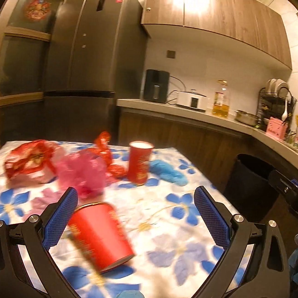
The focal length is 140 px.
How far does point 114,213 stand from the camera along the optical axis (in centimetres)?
18.2

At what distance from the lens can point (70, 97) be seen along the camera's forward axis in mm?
878

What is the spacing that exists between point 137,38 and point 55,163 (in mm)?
1204

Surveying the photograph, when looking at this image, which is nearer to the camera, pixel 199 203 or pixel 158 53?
pixel 199 203

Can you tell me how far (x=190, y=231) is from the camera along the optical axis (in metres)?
0.216

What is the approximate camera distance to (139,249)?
175 mm

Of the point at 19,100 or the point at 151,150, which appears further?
the point at 19,100

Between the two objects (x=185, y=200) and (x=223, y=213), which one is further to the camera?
(x=185, y=200)

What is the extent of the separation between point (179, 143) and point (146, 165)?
0.691m

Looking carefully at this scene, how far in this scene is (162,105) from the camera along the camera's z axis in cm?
89.3

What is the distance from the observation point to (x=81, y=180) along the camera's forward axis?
0.230 meters

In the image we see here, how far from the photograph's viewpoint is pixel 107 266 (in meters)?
0.111

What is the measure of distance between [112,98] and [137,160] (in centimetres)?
70.6

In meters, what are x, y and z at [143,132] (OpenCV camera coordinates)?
(-0.037, -0.119, 0.997)

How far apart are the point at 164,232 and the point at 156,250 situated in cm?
3.9

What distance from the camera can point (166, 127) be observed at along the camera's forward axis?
0.950m

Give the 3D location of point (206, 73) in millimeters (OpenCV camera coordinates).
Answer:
(609, -769, 1223)
